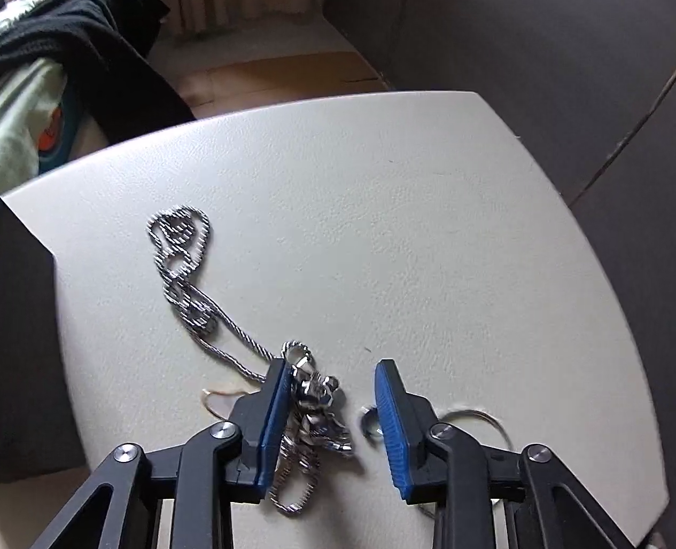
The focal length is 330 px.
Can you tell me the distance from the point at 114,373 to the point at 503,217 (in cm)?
21.6

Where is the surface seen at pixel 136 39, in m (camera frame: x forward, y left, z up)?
(0.616, 0.560, 0.671)

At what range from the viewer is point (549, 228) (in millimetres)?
173

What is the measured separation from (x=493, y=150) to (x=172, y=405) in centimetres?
23.7

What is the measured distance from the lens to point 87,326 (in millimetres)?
121

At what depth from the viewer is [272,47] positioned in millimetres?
1028

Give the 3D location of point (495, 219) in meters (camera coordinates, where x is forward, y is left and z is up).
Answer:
(0.171, -0.089, 0.032)

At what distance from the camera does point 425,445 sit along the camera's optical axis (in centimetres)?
7.4

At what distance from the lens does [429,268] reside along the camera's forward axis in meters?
0.153

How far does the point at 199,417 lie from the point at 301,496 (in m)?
0.050

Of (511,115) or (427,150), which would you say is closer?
(427,150)

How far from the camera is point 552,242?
16.8 centimetres

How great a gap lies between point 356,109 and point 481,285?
0.138 metres

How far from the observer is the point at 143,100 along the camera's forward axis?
0.539 m

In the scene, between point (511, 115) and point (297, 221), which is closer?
point (297, 221)

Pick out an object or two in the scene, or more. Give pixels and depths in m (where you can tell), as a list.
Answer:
- white table (381, 233): 0.159 m
- black box (18, 339)
- small ring (368, 422)

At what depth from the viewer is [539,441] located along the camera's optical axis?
119mm

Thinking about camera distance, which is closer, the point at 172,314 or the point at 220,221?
the point at 172,314
